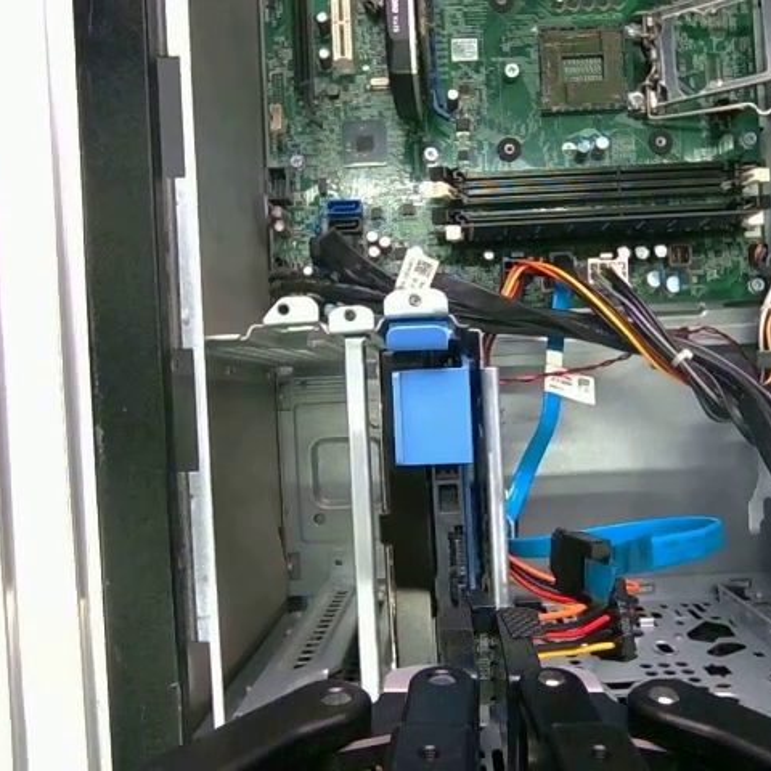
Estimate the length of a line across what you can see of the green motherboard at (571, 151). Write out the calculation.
Actual size ≈ 24.4 cm
Opposite edges: (267, 151), (760, 151)
Apparent size = 760 − 267 = 493 px
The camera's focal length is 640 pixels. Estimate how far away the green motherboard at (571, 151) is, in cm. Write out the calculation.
Depth = focal length × actual size / apparent size = 640 × 24.4 / 493 = 31.7 cm
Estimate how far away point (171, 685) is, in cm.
15.8
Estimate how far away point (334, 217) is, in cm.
31.0
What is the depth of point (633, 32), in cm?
31.3
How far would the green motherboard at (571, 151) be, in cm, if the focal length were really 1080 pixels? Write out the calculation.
Depth = focal length × actual size / apparent size = 1080 × 24.4 / 493 = 53.5 cm
